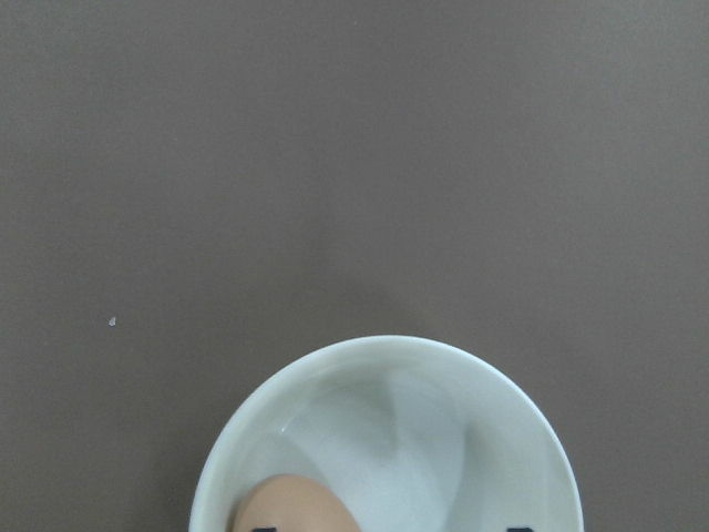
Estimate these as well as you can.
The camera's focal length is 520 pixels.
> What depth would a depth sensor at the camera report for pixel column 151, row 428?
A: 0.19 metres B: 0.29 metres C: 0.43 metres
A
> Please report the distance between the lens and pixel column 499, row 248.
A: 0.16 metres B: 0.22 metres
B
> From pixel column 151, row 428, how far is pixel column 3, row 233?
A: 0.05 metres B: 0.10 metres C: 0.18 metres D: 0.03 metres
B
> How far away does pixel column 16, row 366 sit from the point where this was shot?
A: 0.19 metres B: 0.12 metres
A
